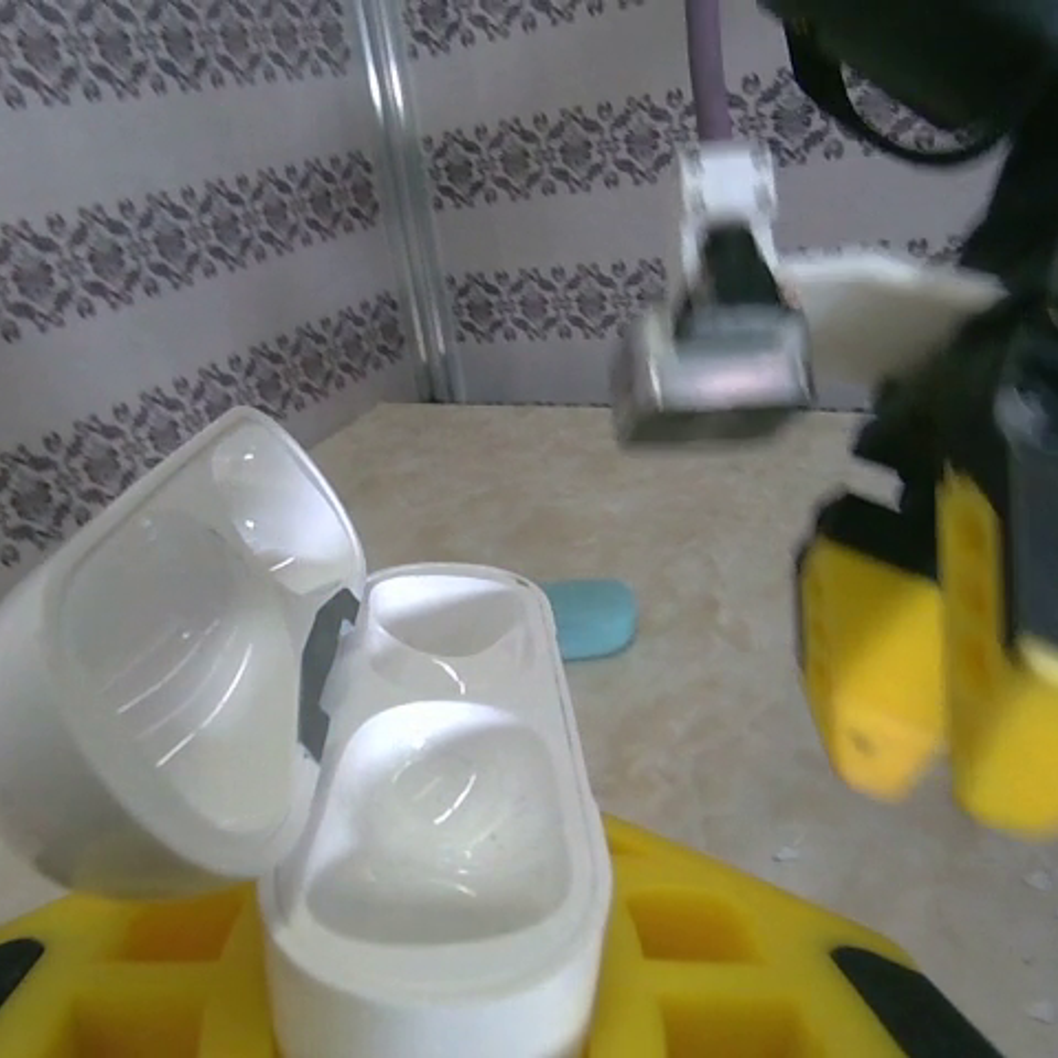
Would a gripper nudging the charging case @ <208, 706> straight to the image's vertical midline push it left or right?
Right
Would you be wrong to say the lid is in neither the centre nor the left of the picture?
Yes
